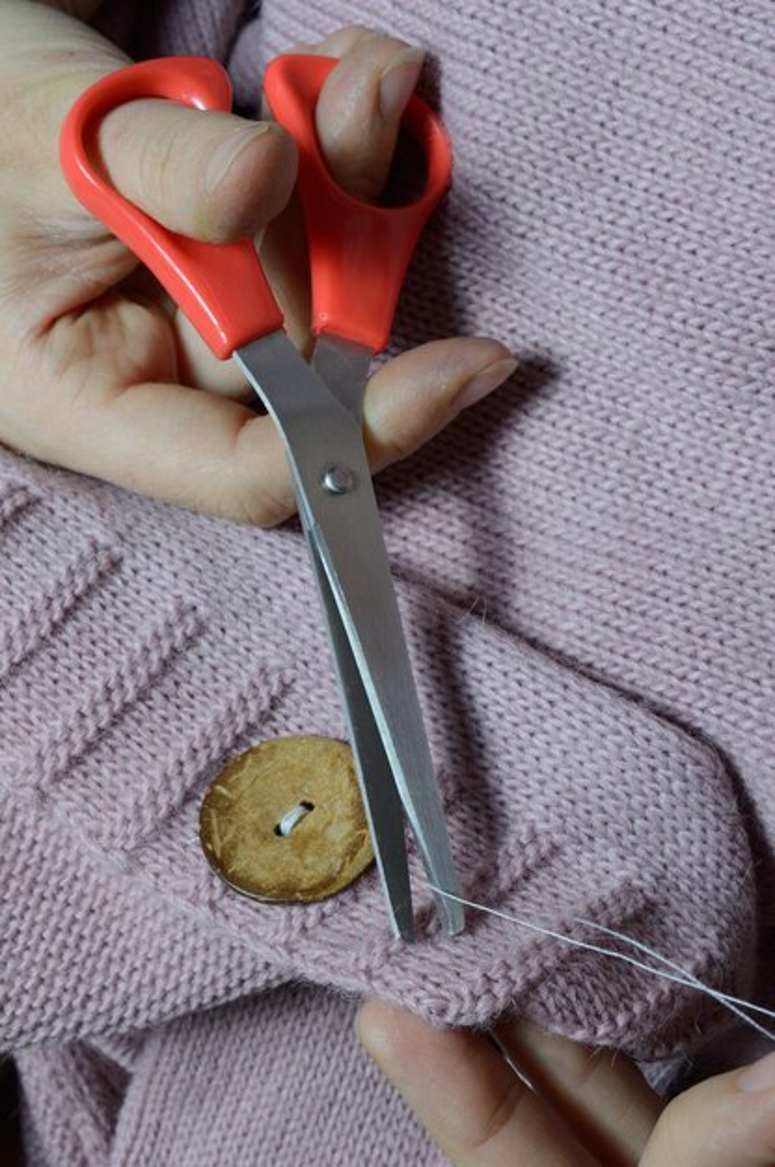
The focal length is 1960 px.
What's the depth to point (192,522)? Reply in plain English.
Point (192,522) sits 340mm from the camera.
Distance, the scissors blade @ (358,578) to the round button @ (287,821)? Reply in plain English.
The estimated distance from the round button @ (287,821) to the scissors blade @ (358,578) is 41mm.
Range to the round button @ (287,821)? Reply in plain English.
From the lens, the round button @ (287,821) is about 308mm away.
What's the camera's distance to the scissors @ (313,412)? Reply in plain English.
Seen from the camera, the scissors @ (313,412) lies at a depth of 303mm.
